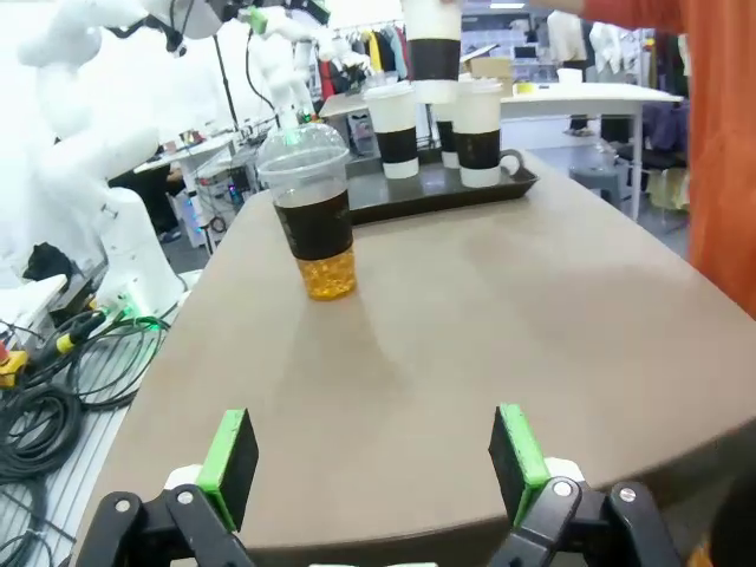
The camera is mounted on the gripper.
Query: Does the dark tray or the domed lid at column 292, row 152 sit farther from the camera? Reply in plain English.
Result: Seen from the camera, of the dark tray and the domed lid at column 292, row 152 the further one is the dark tray.
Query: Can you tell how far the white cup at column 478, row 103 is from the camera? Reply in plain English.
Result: Along the camera's viewing axis, the white cup at column 478, row 103 is 57.8 cm out.
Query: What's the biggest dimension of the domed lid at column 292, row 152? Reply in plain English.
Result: Physically, the domed lid at column 292, row 152 is about 8.3 cm in length.
